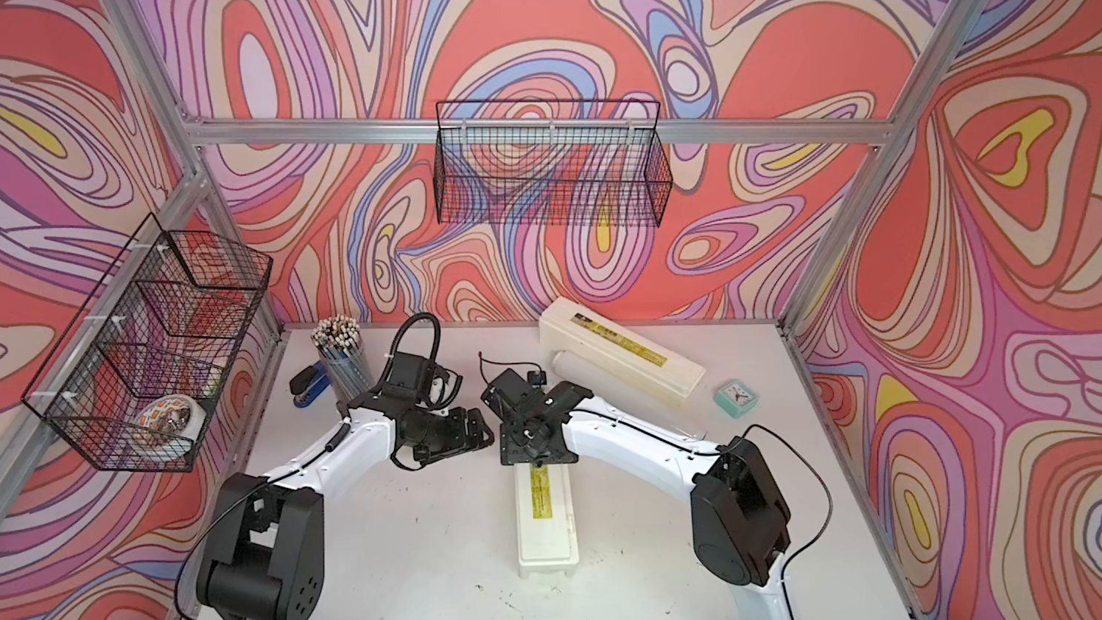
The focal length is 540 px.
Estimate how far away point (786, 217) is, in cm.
106.8
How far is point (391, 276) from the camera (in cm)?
116.5
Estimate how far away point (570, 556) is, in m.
0.81
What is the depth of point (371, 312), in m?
1.24
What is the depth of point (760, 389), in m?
1.10
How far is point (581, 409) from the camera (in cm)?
65.4
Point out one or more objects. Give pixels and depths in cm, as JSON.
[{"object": "blue stapler", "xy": [306, 382], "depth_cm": 106.4}]
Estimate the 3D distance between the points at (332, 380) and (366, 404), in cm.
38.6
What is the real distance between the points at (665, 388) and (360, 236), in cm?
67.3
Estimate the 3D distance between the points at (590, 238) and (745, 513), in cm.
69.9
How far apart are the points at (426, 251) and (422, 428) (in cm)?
49.0
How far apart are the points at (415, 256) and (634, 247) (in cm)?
45.7
